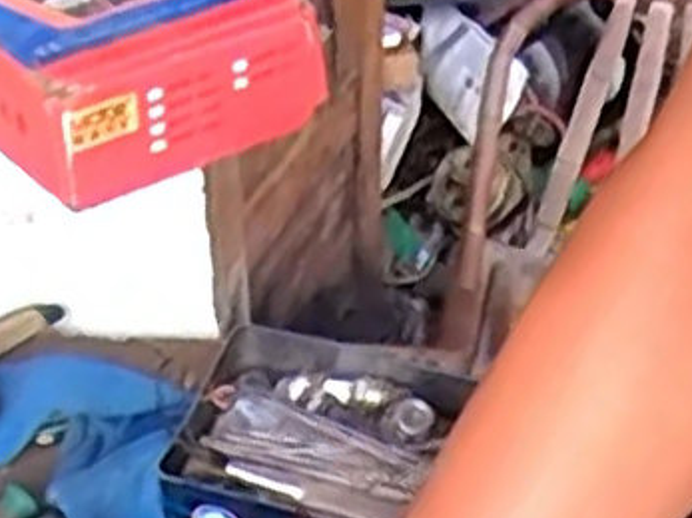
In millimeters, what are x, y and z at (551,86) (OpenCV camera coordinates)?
(250, -210, 1688)

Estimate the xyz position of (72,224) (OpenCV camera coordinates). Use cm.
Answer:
(-14.6, -1.8, 70.2)

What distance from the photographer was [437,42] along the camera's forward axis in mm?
1667

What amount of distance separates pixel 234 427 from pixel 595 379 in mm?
192

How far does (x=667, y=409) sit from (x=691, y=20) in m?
1.016

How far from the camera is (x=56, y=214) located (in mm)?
695

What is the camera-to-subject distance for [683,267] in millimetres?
441

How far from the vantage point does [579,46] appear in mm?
1632

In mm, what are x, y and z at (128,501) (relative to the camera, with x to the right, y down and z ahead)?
(-95, 106, 567)

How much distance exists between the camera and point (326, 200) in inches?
59.13

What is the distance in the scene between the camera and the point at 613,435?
0.443m

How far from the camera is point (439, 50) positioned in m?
1.665

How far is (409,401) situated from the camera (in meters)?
0.576

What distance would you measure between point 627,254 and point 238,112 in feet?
0.691

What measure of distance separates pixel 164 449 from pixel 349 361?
0.320 ft

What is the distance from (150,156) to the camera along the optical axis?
0.584 m
